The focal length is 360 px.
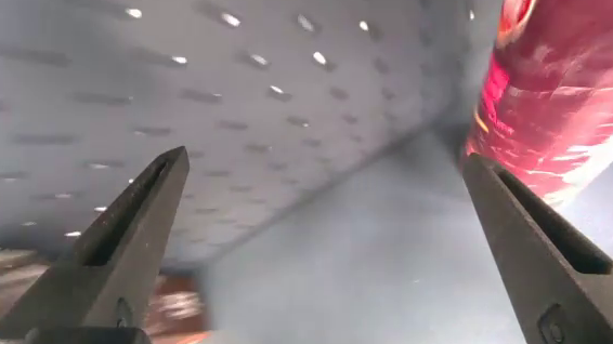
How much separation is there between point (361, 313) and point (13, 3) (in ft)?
0.74

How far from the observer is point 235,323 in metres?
0.26

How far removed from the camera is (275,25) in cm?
14.5

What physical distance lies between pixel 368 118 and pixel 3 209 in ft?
0.61

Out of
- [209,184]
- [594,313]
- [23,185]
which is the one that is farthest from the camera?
[209,184]

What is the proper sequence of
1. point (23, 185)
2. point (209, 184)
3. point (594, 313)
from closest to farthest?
point (594, 313) < point (23, 185) < point (209, 184)

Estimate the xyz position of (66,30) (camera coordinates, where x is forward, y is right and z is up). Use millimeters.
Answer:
(109, -73, 43)

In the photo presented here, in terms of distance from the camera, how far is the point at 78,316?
0.213 feet

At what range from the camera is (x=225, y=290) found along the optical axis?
0.27 meters

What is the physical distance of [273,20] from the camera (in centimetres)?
14.2

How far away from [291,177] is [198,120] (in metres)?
0.09

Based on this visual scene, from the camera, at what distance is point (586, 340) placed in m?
0.07

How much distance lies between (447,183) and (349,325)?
0.12m

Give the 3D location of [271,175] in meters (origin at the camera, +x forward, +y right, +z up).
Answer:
(0.223, -0.022, -0.002)

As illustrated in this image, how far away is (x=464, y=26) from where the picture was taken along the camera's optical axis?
0.20 metres

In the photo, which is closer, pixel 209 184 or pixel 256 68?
pixel 256 68

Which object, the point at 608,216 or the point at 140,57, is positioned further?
the point at 608,216

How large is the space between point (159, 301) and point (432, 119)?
0.714ft

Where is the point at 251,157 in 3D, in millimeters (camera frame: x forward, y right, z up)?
(200, -30, 8)

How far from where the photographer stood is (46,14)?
0.10 metres

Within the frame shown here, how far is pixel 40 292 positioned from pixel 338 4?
0.14m

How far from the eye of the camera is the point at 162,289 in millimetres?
225
